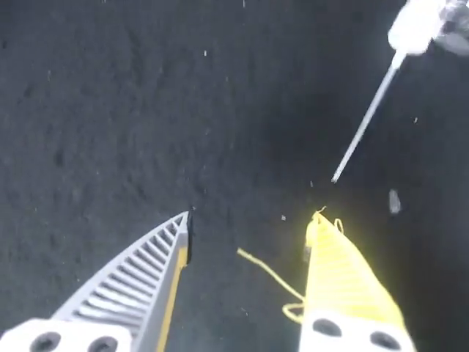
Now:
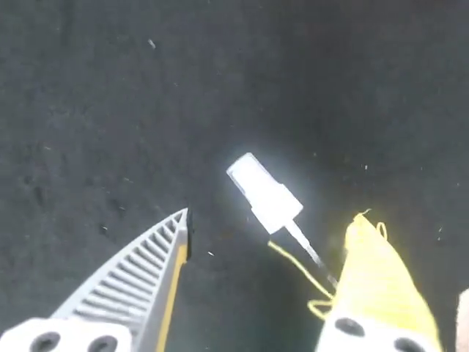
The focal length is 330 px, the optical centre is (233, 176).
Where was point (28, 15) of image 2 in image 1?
[106, 51]
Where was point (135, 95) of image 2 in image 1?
[199, 95]
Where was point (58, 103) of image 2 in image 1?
[141, 115]
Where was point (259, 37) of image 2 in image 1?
[294, 21]
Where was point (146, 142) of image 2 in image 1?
[213, 132]
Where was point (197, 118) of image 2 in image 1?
[252, 103]
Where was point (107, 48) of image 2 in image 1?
[170, 63]
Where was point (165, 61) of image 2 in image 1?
[217, 62]
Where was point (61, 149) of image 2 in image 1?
[150, 151]
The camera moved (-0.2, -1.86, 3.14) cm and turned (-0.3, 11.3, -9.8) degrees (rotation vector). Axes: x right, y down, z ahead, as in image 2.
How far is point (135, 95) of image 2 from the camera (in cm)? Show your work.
Match in image 1: (199, 95)
Lens distortion: small
Without the rotation = (199, 95) rotated by (0.3, -11.3, 9.8) degrees = (147, 80)
Shift in y = 80 - 95 = -15 px
Pixels from centre = 80 - 176 = -96 px
Depth = (focal length × move down - pixels from centre × move ahead) / shift = (330 × (-1.86) - (-96) × 3.14) / (-15) = (-613.8 - (-301.44)) / (-15) = -312.36 / (-15) = 20.8 cm
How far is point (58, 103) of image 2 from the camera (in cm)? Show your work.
Match in image 1: (141, 115)
Lens distortion: small
Without the rotation = (141, 115) rotated by (0.3, -11.3, 9.8) degrees = (79, 87)
Shift in x = 79 - 58 = 21 px
Pixels from centre = 79 - 233 = -154 px
Depth = (focal length × move right - pixels from centre × move ahead) / shift = (330 × (-0.2) - (-154) × 3.14) / 21 = (-66 - (-483.56)) / 21 = 417.56 / 21 = 19.9 cm
